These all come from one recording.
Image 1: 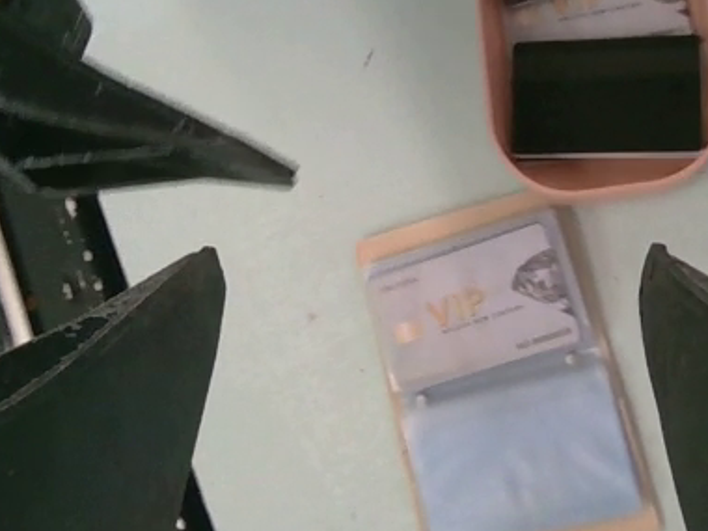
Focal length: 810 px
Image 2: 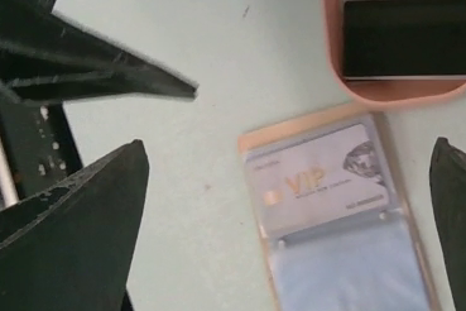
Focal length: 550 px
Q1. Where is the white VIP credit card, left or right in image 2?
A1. right

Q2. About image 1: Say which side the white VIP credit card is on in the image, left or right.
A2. right

